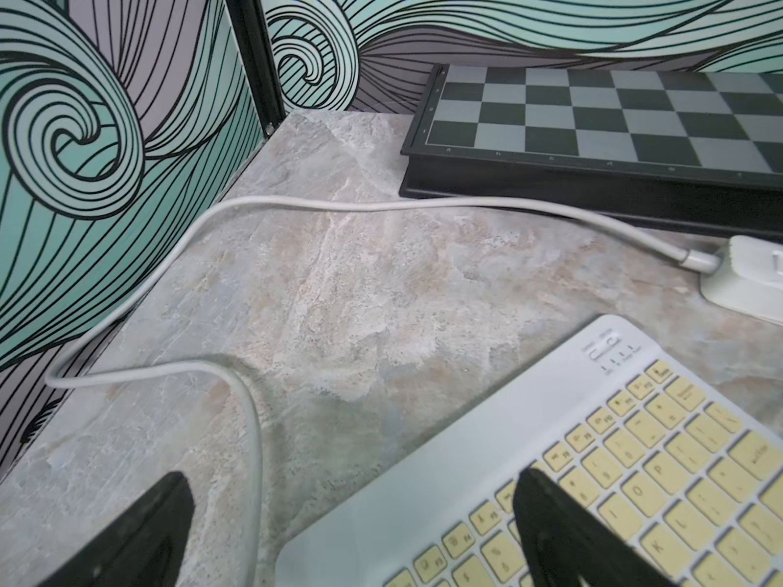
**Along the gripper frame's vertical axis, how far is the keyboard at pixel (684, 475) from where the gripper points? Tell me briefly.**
Move the gripper 6.2 centimetres down.

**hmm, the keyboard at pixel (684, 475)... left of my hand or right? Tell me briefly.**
Right, I think.

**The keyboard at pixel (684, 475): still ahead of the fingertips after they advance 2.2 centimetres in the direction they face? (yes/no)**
yes

